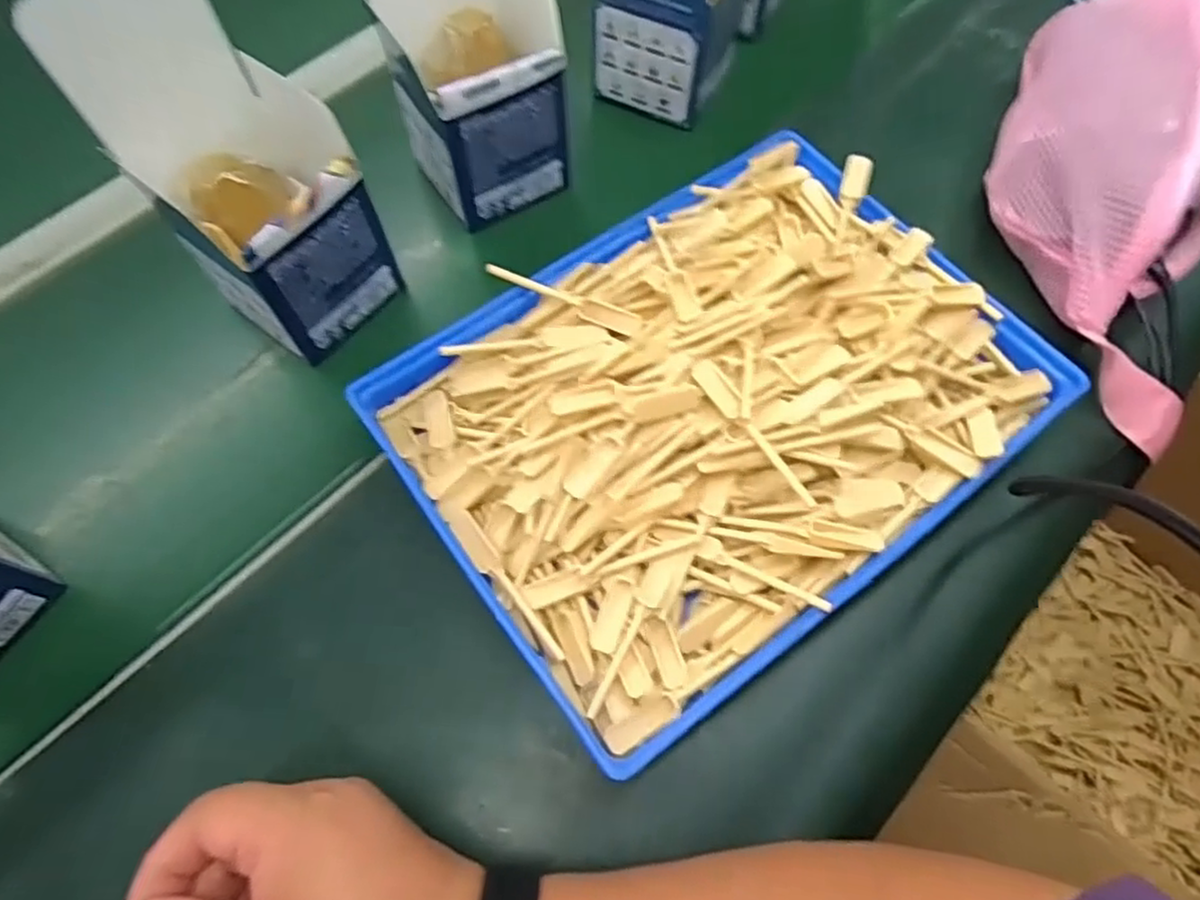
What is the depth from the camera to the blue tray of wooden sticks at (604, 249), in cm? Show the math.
Edges: (537, 679), (996, 299)
Actual size parallel to the image plane ≈ 31.9 cm
Size in pixels = √((996 - 537)² + (679 - 299)²) = 596 px
Focal length ≈ 700 px
Distance from the camera = focal length · actual size / size in pixels = 700 · 31.9 / 596 = 37.5 cm
